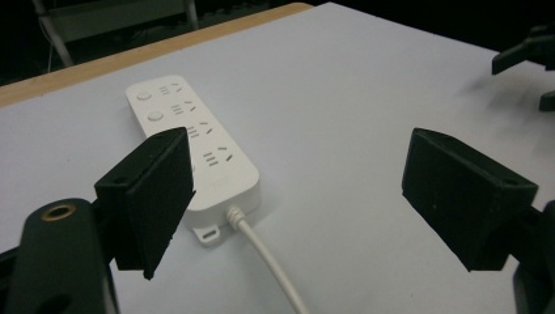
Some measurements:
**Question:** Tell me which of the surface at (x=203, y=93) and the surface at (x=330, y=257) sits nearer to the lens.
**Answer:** the surface at (x=330, y=257)

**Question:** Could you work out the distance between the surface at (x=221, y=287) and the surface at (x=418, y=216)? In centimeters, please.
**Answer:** 17.4 centimetres

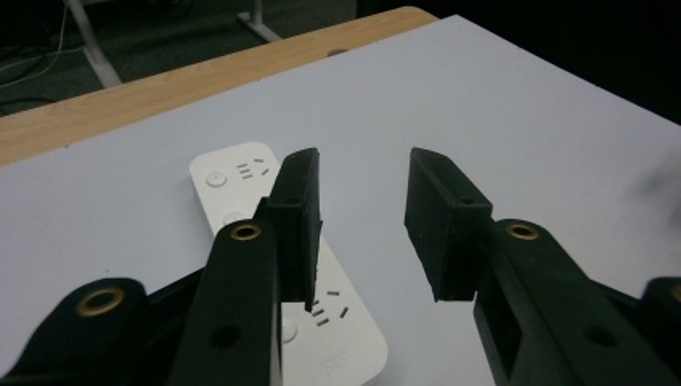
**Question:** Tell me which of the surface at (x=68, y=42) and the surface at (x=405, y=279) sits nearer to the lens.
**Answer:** the surface at (x=405, y=279)

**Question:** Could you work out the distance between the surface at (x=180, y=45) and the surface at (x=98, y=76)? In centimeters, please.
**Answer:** 41.4 centimetres

